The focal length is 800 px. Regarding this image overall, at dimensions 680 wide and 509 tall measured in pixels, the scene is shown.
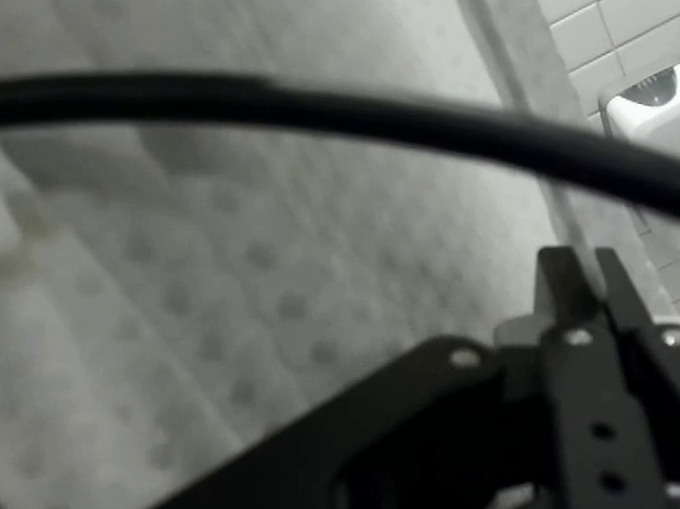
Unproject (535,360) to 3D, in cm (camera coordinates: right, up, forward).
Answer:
(3.1, -1.7, 12.4)

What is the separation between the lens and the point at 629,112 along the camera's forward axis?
1.09 m

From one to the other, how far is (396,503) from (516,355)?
0.03m

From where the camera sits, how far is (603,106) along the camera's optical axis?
3.702ft

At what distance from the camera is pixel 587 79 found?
3.637ft

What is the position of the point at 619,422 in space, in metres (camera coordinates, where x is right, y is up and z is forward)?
(0.034, -0.021, 0.095)

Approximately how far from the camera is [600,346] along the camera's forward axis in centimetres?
12.1

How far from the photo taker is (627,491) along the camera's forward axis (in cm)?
8.4

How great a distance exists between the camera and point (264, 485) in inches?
3.72

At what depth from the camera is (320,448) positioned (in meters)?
0.10

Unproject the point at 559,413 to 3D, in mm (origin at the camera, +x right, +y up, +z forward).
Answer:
(27, -20, 98)

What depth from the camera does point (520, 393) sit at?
0.12 meters

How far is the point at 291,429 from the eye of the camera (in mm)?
104
